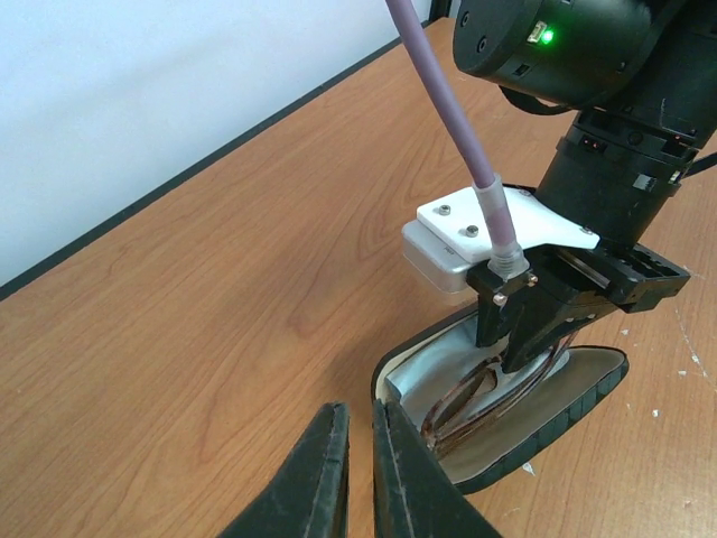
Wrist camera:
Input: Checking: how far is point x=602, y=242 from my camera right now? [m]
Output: 0.211 m
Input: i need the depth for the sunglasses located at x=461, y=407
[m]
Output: 0.265 m
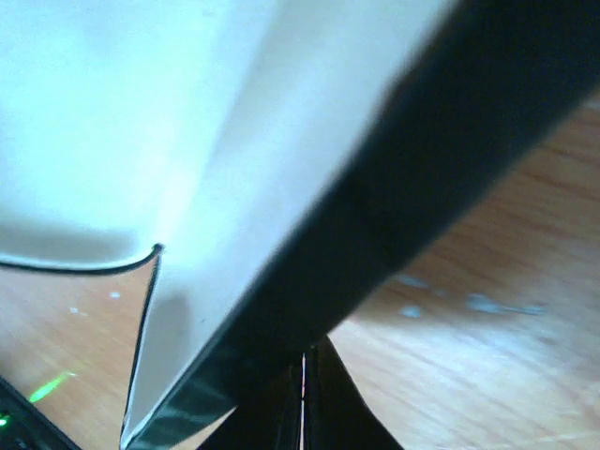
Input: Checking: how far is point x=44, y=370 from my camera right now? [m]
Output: 0.287 m
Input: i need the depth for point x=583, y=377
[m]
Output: 0.078 m
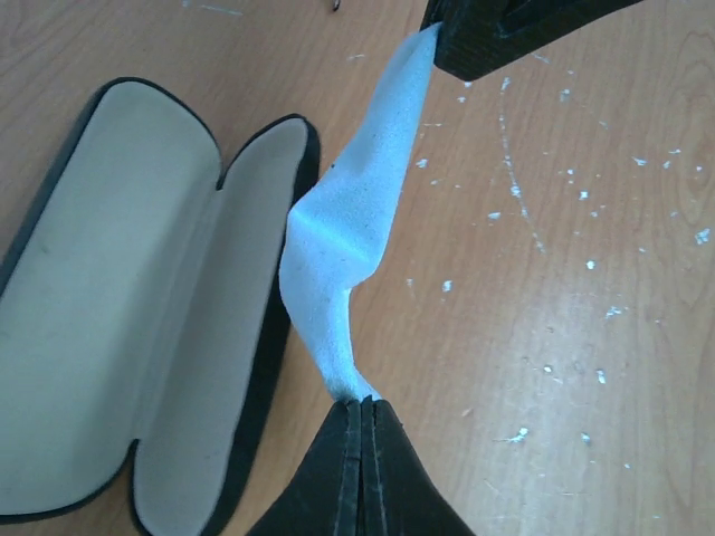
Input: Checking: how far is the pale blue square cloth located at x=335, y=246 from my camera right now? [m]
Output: 0.110 m
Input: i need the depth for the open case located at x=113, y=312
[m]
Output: 0.166 m
